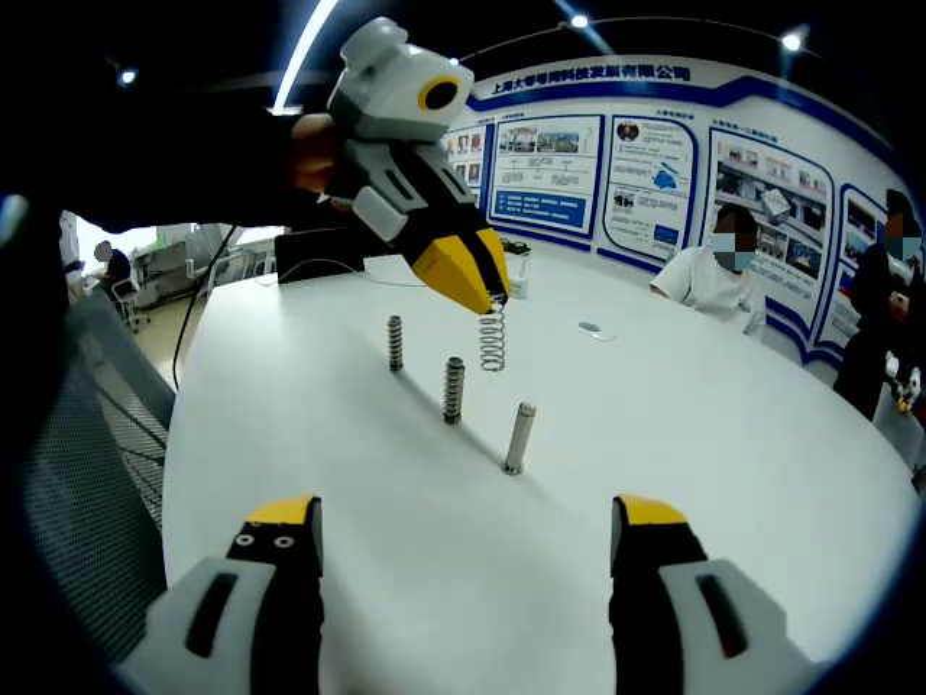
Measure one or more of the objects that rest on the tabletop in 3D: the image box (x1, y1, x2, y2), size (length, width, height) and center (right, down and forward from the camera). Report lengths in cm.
silver metal rod: [502, 403, 537, 475]; [1.3, 0.7, 5.7]; [3.8, 6.4, 19.6] cm

